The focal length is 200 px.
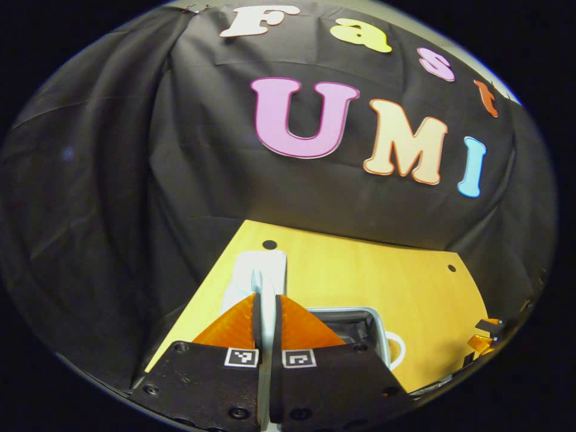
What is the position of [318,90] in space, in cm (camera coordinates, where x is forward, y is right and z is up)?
(46.6, 10.6, 43.7)

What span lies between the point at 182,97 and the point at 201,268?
36.29 inches

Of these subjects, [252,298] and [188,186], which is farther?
[188,186]

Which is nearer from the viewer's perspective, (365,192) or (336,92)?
(336,92)

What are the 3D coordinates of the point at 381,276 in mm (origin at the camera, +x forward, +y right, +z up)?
(600, 339, -241)

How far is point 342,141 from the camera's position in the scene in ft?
1.831

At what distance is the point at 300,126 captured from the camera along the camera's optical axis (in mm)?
550

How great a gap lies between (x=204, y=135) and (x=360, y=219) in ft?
2.257

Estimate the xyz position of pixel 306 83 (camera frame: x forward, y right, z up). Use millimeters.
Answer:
(460, 71, 465)

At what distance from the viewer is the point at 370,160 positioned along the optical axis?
0.573 meters

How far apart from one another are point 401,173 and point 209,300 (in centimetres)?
74.7

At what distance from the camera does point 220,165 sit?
2.193ft

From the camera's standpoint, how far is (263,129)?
22.57 inches

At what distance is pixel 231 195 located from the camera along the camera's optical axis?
2.421ft

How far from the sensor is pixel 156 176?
0.631 metres

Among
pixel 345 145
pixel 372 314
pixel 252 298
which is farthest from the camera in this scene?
pixel 345 145

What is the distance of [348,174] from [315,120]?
23.2 cm

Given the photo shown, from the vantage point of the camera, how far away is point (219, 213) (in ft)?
2.582

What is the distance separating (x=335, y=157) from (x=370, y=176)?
0.465 feet

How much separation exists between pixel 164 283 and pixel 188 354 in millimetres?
955

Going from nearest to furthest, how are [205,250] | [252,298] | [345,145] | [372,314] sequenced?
[252,298]
[372,314]
[345,145]
[205,250]

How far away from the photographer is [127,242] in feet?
1.808

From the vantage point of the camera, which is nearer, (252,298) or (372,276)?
(252,298)
